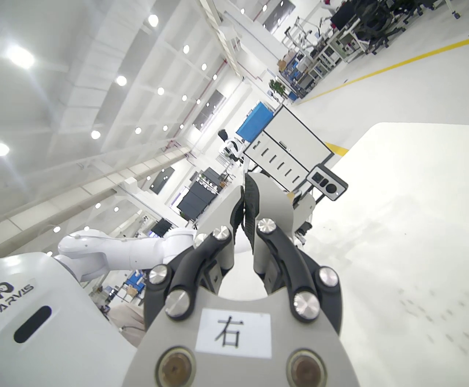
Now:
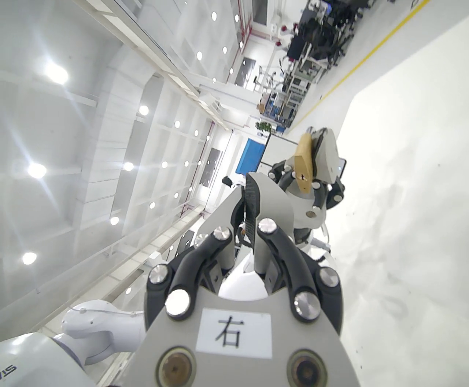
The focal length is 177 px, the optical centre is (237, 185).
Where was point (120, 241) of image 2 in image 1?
[98, 157]
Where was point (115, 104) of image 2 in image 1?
[124, 2]
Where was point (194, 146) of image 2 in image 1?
[197, 81]
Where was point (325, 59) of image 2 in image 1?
[367, 42]
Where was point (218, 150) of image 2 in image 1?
[221, 94]
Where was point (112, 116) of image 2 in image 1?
[116, 16]
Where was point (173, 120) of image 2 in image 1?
[183, 42]
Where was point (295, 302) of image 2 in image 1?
on the gripper
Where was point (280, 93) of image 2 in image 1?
[308, 57]
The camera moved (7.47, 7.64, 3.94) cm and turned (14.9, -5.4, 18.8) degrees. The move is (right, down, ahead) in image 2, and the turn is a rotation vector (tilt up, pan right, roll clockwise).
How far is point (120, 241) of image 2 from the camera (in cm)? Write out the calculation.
In image 1: (98, 157)
Lens distortion: too large to triangulate
Depth ≈ 452.3 cm
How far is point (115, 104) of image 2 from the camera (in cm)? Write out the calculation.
In image 1: (124, 2)
Lens distortion: too large to triangulate
Depth ≈ 322.3 cm
